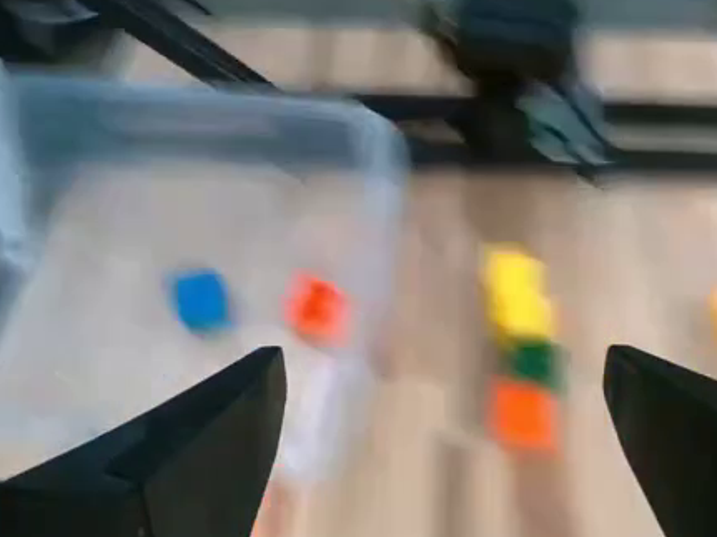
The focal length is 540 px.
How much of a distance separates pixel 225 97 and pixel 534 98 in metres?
0.23

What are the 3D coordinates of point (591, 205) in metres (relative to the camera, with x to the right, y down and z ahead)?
(0.186, -0.050, 0.417)

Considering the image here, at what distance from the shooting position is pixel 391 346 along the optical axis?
1.210 ft

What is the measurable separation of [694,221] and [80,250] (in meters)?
0.48

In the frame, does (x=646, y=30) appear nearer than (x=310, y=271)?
No

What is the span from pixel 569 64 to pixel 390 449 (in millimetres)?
270

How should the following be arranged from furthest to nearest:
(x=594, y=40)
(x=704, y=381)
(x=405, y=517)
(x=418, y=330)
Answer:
(x=594, y=40) > (x=418, y=330) > (x=405, y=517) > (x=704, y=381)

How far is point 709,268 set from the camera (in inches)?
14.99

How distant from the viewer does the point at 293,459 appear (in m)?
0.34

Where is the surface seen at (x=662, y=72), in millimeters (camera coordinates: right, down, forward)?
(284, -184, 482)

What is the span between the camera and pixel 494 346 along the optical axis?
0.36m

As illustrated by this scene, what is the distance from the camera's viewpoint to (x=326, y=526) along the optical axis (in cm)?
31.5

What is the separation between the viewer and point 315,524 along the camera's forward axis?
31.6 centimetres

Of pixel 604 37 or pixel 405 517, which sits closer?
pixel 405 517

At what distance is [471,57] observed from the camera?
340mm

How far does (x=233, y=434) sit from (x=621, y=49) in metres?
0.56

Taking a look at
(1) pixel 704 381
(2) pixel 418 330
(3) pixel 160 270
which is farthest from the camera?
(3) pixel 160 270

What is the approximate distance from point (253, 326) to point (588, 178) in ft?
0.94

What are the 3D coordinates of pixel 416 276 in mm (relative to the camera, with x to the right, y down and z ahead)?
(44, 6, 395)

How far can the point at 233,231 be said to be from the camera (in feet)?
1.40

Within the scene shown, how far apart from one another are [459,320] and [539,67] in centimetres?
17.5

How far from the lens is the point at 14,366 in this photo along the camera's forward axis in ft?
1.25

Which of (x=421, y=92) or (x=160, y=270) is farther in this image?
(x=421, y=92)
